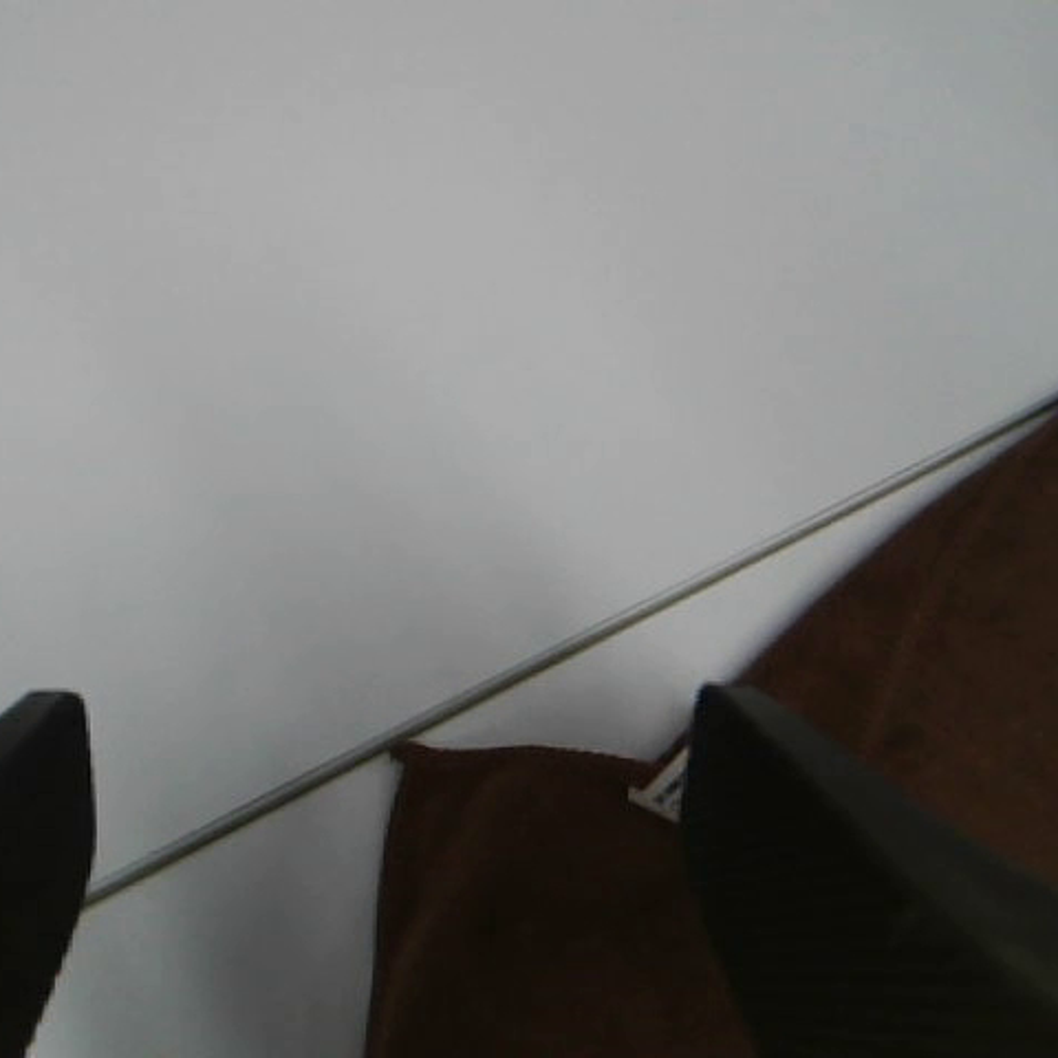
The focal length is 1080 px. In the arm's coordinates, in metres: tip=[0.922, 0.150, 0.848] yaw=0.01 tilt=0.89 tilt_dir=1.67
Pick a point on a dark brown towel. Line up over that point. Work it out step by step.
Dark brown towel: pixel (538, 920)
Going straight down, the gripper lands at: (437, 920)
Offset right in the image ≈ 0.020 m
Offset up in the image ≈ 0.000 m
Image right, in the arm's axes = (cos(yaw), sin(yaw)) = (cos(0.01), sin(0.01)) = (1.000, 0.010)
Image up, in the arm's axes = (-sin(yaw), cos(yaw)) = (-0.010, 1.000)
Move = offset right · image right + offset up · image up = 0.020 · (1.000, 0.010) + 0.000 · (-0.010, 1.000) = (0.020, 0.000) m
New position = tip + move = (0.922, 0.150) + (0.020, 0.000) = (0.942, 0.150) m
Distance to move = √(0.020² + 0.000²) = 0.02000 m
Lined up before the move (within 0.02 m)? 0.02000 ≥ 0.02, so no
